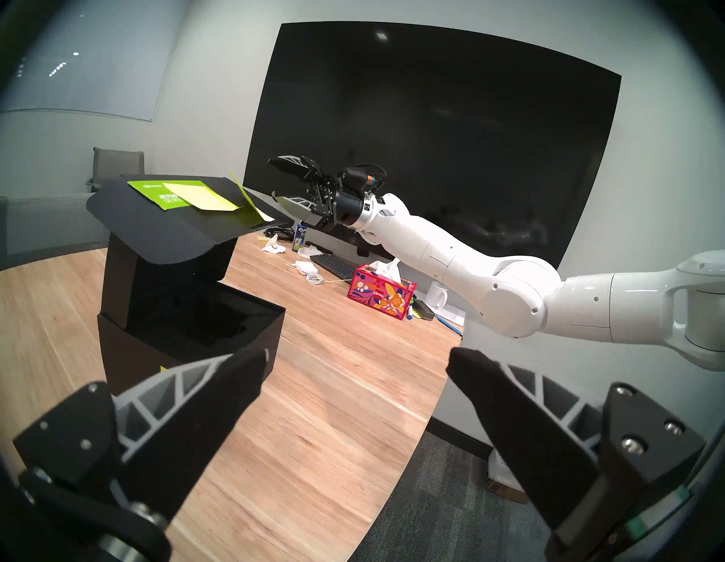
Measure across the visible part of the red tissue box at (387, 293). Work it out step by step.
Actual span ≈ 23.2 cm
Endpoints: (351, 280), (409, 302)
Span in the image = sqrt((409 - 351)^2 + (302 - 280)^2) = 62 px
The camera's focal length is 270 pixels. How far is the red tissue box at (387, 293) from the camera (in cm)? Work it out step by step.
Distance from the camera = focal length * actual span / span in the image = 270 * 23.2 / 62 = 101.0 cm
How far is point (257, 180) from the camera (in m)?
1.540
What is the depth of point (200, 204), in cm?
31.8
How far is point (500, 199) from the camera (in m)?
1.037
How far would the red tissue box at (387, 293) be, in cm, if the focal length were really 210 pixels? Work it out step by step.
Distance from the camera = focal length * actual span / span in the image = 210 * 23.2 / 62 = 78.6 cm
